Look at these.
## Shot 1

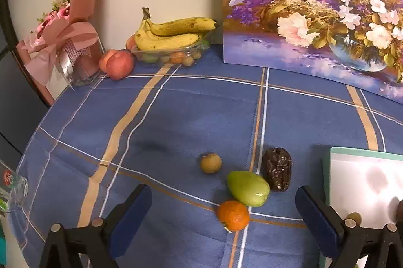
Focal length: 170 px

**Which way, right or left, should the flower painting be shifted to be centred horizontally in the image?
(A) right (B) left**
(B)

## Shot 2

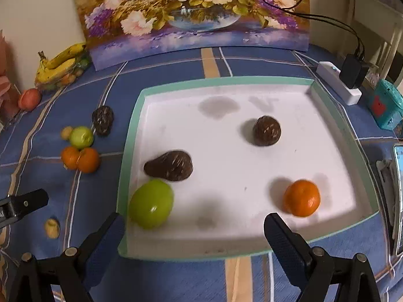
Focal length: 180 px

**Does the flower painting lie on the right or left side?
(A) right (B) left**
(B)

